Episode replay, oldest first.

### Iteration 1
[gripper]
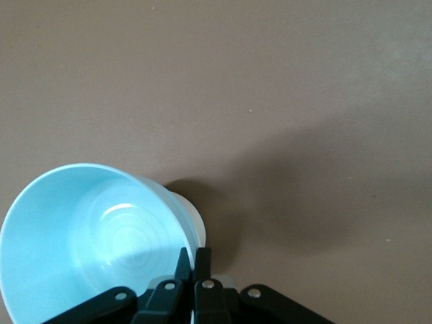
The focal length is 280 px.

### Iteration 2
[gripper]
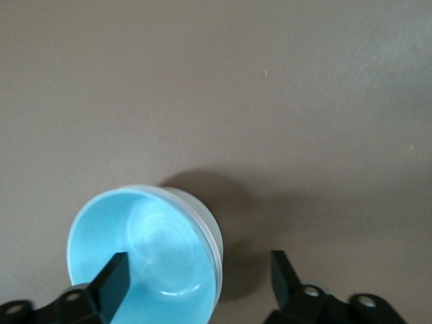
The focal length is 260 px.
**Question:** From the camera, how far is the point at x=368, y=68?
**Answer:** I'd say 179 mm.

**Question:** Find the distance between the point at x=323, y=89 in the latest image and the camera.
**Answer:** 189 mm.

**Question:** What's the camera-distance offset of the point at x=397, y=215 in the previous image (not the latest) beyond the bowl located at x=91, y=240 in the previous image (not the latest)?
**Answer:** The point at x=397, y=215 in the previous image (not the latest) is farther by 35 mm.

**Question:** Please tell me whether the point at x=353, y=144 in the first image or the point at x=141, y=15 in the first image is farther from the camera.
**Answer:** The point at x=141, y=15 in the first image.

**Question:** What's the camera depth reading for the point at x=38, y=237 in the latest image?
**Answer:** About 277 mm from the camera.

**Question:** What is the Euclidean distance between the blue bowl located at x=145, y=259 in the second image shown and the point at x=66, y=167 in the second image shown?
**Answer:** They're about 125 mm apart.

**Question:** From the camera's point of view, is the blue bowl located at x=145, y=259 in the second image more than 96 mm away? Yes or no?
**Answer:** yes

